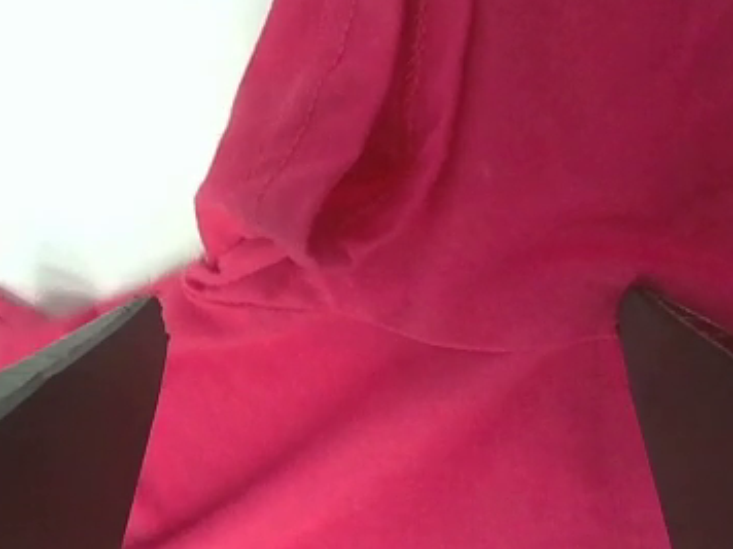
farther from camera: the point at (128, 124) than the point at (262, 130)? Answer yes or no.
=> yes
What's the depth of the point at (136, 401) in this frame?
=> 136 mm
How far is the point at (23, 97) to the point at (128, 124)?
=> 57 mm
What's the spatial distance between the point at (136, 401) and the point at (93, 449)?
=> 19 mm
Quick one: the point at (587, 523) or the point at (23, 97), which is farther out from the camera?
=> the point at (23, 97)
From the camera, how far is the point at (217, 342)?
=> 222 mm
